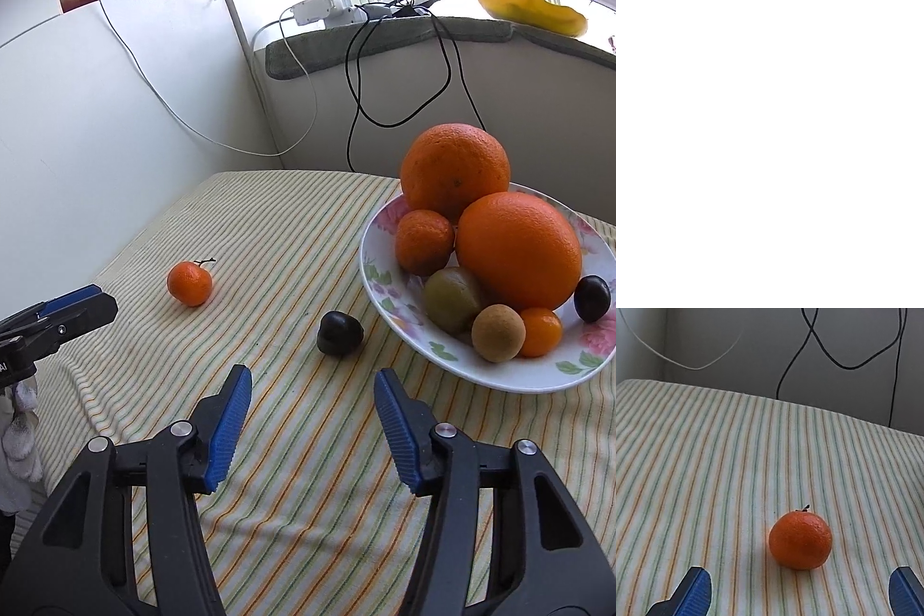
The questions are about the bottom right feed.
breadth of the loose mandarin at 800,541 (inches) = 1.5
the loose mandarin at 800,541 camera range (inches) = 6.8
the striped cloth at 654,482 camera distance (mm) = 213
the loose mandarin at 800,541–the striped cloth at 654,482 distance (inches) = 4.7
